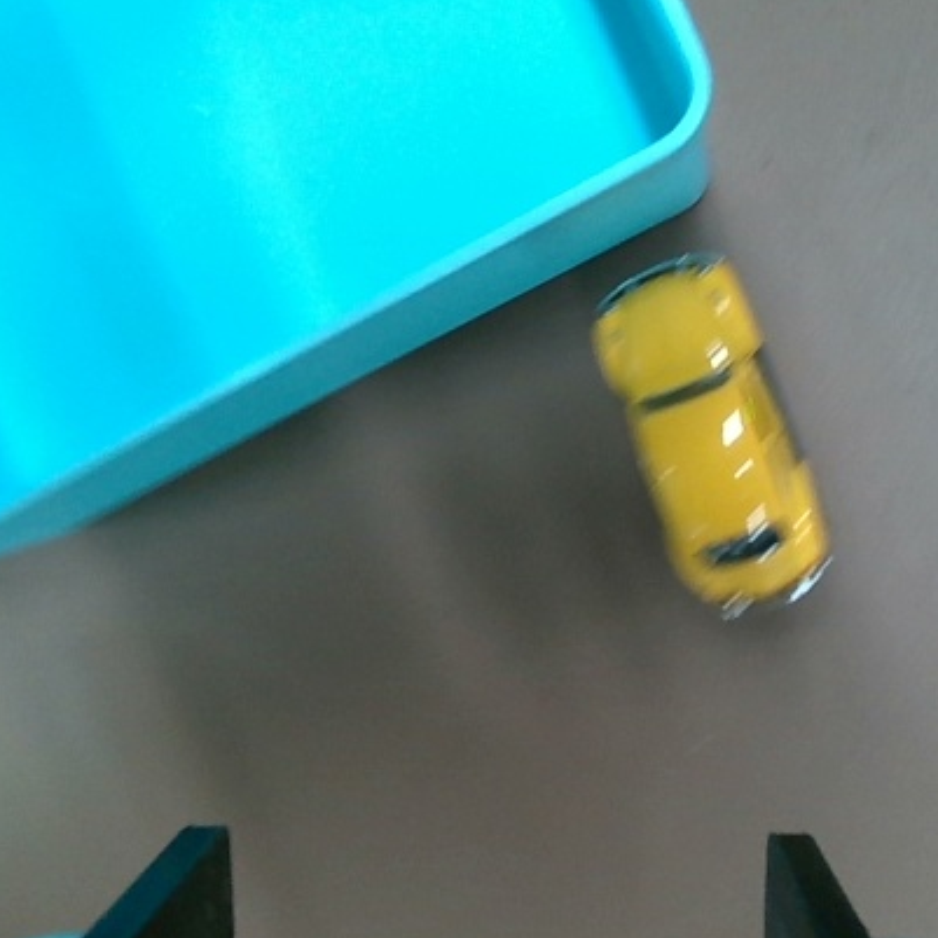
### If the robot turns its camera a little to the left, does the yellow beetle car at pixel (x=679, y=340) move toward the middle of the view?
No.

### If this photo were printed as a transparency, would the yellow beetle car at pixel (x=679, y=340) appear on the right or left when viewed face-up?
Right.

